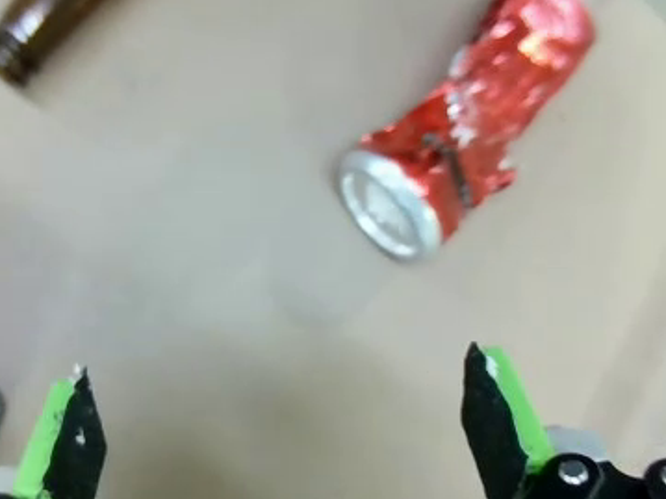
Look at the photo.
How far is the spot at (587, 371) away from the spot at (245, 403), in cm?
Around 16 cm
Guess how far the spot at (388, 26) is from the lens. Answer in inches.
Around 12 in
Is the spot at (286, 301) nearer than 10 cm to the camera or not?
No
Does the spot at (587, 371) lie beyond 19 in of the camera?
No
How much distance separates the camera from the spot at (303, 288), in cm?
Around 28 cm
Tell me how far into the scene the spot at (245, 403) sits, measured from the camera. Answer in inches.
Around 11 in
